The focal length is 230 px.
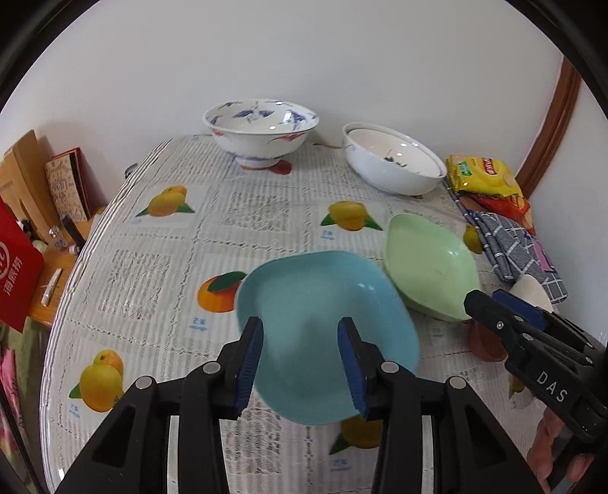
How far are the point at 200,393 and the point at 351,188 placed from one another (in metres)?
0.348

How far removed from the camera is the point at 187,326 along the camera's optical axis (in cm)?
18.9

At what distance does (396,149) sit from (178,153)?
427 millimetres

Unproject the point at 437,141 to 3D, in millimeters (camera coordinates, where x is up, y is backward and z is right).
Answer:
(290, -428, 326)

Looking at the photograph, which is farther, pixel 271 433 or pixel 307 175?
pixel 307 175

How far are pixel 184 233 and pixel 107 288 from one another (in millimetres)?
113

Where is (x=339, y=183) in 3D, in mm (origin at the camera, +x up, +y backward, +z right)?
(128, -352, 62)

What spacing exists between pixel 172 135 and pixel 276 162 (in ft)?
0.884

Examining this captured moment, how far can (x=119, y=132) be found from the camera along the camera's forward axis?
1.175ft

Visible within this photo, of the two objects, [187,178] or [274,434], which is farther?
[187,178]

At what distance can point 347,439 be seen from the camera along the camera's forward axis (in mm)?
149

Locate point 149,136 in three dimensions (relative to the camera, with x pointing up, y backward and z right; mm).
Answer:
(289, -388, -339)

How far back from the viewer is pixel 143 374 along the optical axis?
0.501 ft

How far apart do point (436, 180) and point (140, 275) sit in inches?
16.38

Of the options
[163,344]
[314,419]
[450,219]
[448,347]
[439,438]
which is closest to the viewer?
[439,438]

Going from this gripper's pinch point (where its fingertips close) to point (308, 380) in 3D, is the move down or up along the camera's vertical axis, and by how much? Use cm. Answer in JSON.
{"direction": "down", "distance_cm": 5.9}

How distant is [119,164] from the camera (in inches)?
16.68

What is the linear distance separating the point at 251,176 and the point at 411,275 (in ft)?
0.867

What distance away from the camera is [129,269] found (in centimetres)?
20.8

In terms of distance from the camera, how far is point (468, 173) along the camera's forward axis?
368 mm

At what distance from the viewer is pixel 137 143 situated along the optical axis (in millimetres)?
393

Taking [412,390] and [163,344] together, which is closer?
[412,390]

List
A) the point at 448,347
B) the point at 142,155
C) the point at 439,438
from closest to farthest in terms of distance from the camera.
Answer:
the point at 439,438 < the point at 448,347 < the point at 142,155

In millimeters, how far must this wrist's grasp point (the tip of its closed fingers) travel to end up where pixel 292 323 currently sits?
73

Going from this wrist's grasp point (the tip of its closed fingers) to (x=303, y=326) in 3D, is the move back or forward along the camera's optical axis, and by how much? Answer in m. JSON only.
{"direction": "forward", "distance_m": 0.070}

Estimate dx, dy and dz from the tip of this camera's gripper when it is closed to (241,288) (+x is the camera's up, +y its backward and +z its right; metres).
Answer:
(0.015, -0.053, -0.047)

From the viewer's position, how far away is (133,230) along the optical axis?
0.239m
